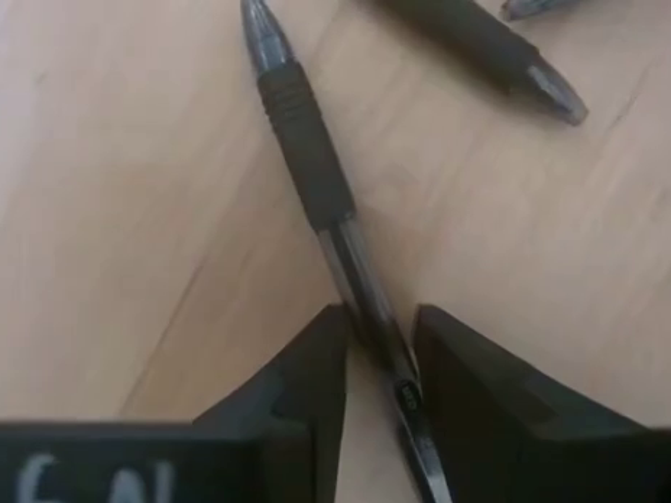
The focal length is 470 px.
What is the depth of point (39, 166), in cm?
10.2
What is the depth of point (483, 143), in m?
0.097
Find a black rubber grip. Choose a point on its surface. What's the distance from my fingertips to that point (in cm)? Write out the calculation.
Where the fingertips would meet: at (375, 337), depth ≈ 10.9 cm
Black rubber grip: at (294, 113), depth ≈ 9.1 cm
Ahead = object depth - fingertip depth = 9.1 - 10.9 = -1.8 cm
Right of the fingertips ≈ -1.7 cm
Down from the fingertips ≈ -4.7 cm
Total distance = √(ahead² + right² + down²) = √((-1.8)² + (-1.7)² + (-4.7)²) = 5.3 cm
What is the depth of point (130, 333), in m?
0.104
